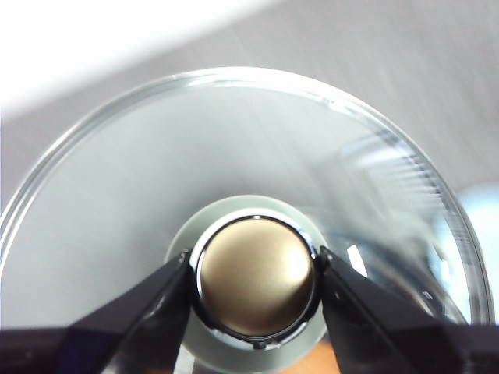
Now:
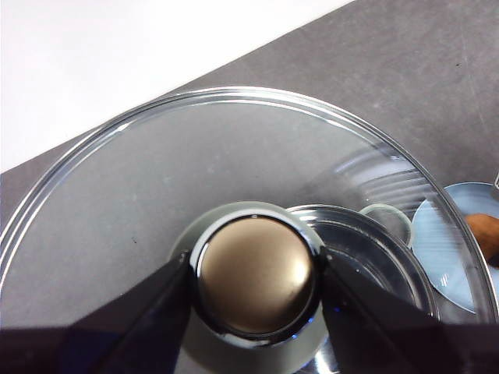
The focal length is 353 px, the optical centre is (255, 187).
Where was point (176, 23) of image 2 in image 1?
out of view
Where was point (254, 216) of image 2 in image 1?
moved
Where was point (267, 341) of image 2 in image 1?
moved
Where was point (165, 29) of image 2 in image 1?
out of view
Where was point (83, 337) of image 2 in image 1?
on the gripper
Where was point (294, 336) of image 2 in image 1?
moved
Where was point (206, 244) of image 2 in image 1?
moved
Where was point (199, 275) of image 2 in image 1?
moved
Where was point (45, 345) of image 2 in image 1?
on the gripper
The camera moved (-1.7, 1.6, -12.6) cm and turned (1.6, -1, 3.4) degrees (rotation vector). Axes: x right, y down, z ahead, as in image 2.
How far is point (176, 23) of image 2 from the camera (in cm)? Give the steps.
Same point in image 1: out of view, so can't triangulate
Depth ≈ 66.3 cm
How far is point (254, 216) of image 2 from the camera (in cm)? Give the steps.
Same point in image 1: it moved, so can't triangulate
Depth ≈ 11.6 cm
